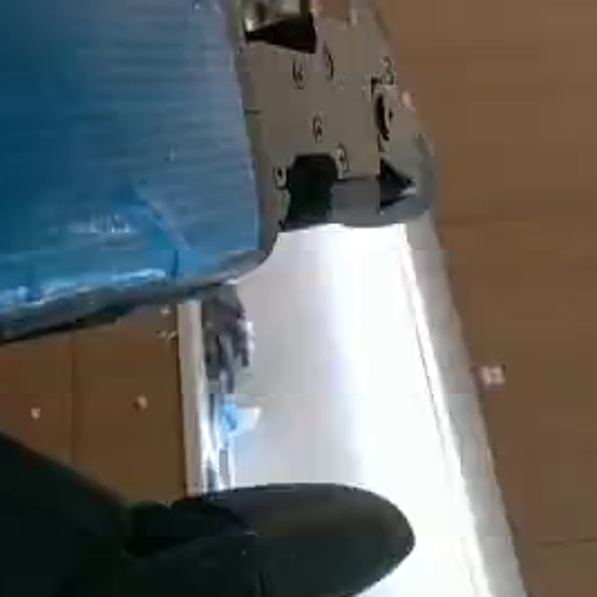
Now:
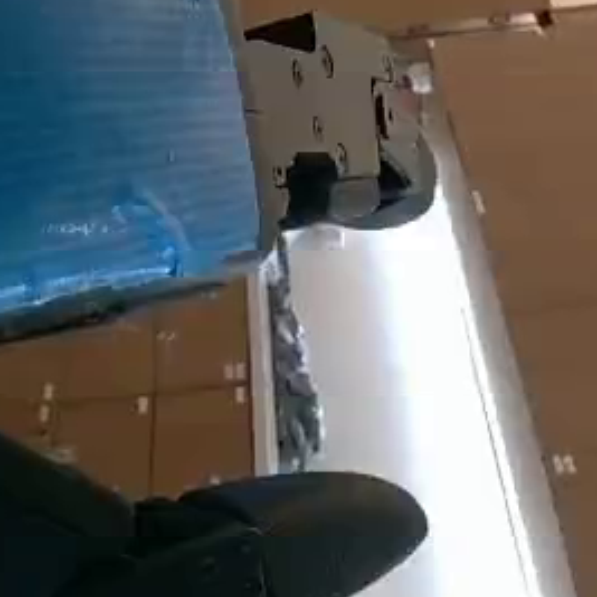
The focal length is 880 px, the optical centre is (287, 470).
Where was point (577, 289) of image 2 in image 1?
[508, 198]
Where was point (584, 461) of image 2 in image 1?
[512, 372]
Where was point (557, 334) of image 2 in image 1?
[487, 244]
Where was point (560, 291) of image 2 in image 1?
[490, 200]
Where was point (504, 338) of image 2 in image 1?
[434, 249]
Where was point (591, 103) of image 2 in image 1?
[523, 2]
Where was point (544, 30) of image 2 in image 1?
out of view
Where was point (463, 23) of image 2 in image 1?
out of view
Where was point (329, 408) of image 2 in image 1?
[258, 322]
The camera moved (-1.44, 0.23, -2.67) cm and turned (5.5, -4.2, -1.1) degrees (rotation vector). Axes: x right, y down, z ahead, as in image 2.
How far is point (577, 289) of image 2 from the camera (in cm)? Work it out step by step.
In image 1: (508, 198)
Lens distortion: small
With the camera's turn undone = (508, 198) rotated by (-5.5, 4.2, 1.1) degrees = (576, 288)
Shift in x = 576 − 577 = -1 px, too small to triangulate
Estimated depth ≈ 232.3 cm
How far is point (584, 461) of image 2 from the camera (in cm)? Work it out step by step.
In image 1: (512, 372)
Lens distortion: small
With the camera's turn undone = (512, 372) rotated by (-5.5, 4.2, 1.1) degrees = (582, 461)
Shift in x = 582 − 584 = -2 px, too small to triangulate
Estimated depth ≈ 198.7 cm
